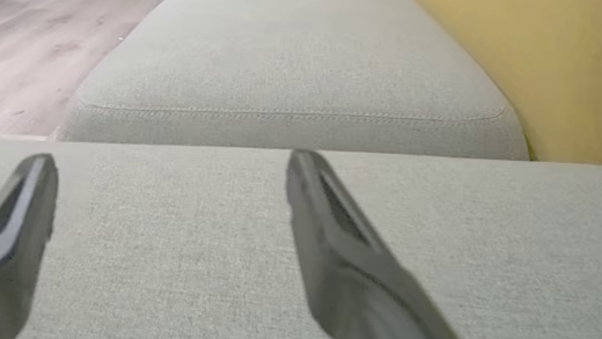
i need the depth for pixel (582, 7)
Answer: 65.8 centimetres
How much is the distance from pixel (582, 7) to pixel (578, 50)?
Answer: 4.4 centimetres
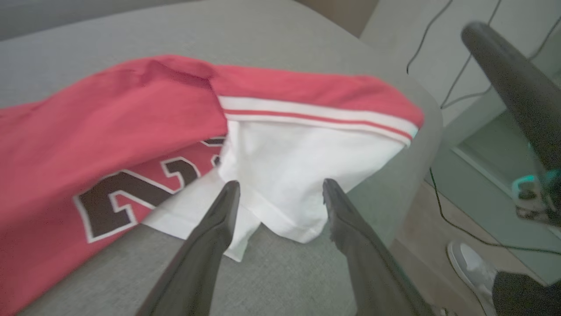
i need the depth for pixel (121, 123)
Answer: 15.3 centimetres
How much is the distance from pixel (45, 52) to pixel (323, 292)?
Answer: 39.2 centimetres
